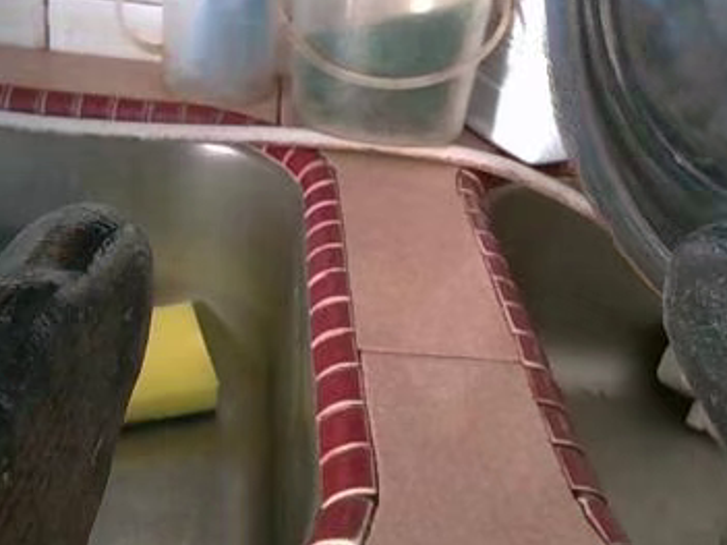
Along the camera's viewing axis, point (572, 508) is 266 millimetres out.
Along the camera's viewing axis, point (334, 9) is 407 millimetres out.
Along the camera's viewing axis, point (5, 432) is 63 millimetres out.
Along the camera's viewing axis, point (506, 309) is 354 millimetres out.
